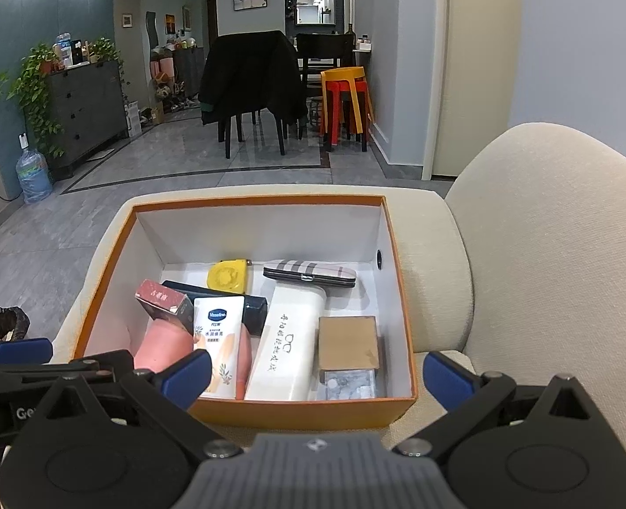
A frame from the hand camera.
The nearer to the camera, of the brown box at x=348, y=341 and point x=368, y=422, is point x=368, y=422.
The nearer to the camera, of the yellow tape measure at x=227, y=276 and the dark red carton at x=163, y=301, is the dark red carton.
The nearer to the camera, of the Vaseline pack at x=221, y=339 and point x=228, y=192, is the Vaseline pack at x=221, y=339.
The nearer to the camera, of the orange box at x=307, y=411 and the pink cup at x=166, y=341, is the orange box.
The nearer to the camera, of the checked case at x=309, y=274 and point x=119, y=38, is the checked case at x=309, y=274.
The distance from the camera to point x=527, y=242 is 12.5 in.
